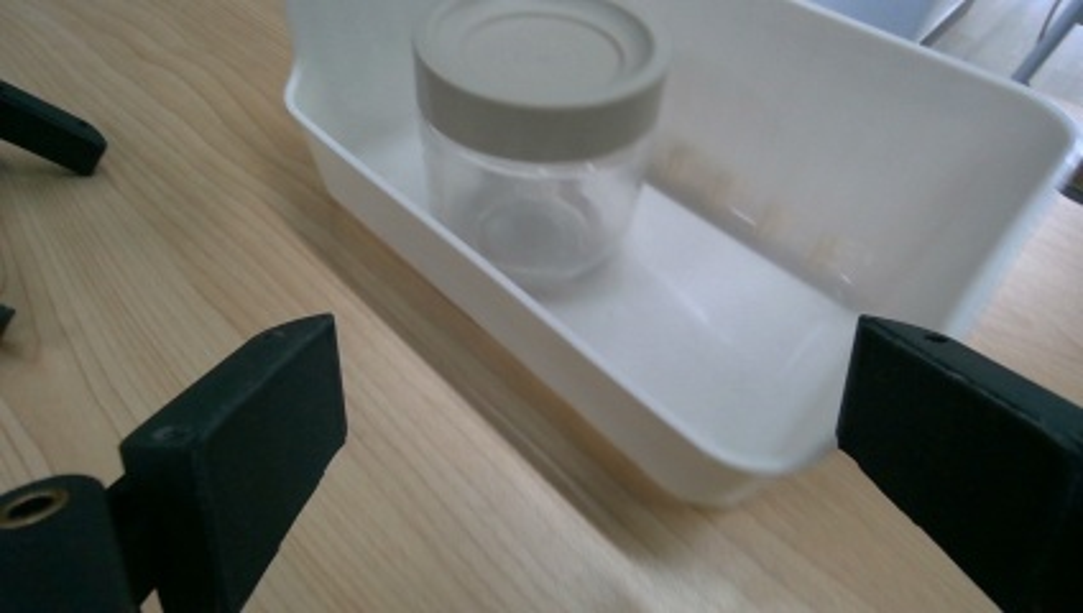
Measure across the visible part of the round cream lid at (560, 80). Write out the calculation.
Real size ≈ 7.2 cm
Opposite edges: (417, 80), (662, 80)
Apparent size = 662 - 417 = 245 px
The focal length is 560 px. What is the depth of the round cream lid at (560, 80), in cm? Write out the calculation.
Distance = focal length * real size / apparent size = 560 * 7.2 / 245 = 16.5 cm
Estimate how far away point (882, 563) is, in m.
0.167
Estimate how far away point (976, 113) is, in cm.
17.4
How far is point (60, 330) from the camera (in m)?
0.201
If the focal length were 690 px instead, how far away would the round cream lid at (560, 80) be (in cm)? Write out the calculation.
Distance = focal length * real size / apparent size = 690 * 7.2 / 245 = 20.3 cm
